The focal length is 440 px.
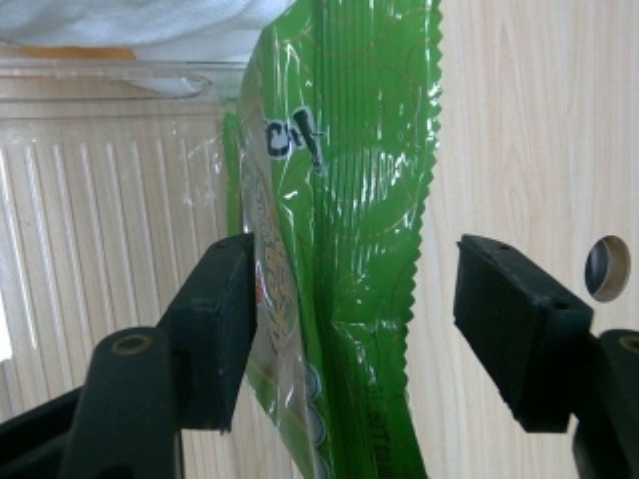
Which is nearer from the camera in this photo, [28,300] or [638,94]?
[28,300]

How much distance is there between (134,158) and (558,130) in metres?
0.260

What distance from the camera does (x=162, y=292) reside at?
0.672ft

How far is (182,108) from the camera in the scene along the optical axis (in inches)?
7.89

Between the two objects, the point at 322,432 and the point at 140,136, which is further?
the point at 140,136

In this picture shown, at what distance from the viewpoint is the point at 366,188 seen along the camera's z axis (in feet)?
0.233

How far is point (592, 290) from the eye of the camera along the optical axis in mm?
314

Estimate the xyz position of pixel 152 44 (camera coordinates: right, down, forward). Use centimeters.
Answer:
(-5.0, -5.8, 12.9)

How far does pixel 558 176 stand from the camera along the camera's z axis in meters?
0.289

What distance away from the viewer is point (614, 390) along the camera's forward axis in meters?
0.060

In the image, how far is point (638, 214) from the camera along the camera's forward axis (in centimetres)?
32.2

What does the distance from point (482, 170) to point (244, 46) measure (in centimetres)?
17.4

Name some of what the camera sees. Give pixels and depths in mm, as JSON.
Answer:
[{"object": "green snack packet", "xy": [346, 150], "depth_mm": 71}]

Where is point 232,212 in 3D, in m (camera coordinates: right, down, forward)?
(-0.041, -0.013, 0.207)

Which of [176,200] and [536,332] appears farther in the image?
[176,200]

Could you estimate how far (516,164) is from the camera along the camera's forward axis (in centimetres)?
27.5

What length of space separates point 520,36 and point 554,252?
0.142 m

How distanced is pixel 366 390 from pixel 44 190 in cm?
17.3
